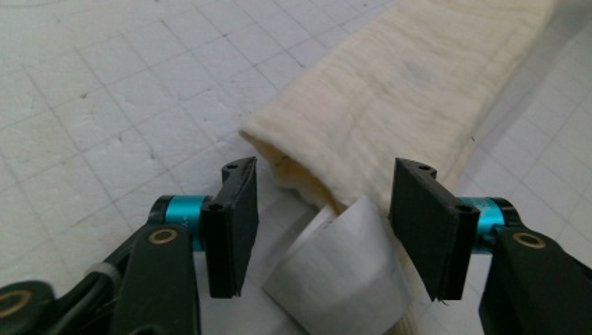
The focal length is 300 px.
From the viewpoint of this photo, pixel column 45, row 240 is 4 inches away.
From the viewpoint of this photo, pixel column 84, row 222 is 4 inches away.
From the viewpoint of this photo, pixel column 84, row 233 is 4 inches away.
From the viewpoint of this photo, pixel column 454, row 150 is 5 inches away.
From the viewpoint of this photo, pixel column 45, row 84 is 5 inches away.
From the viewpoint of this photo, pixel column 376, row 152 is 4 inches away.
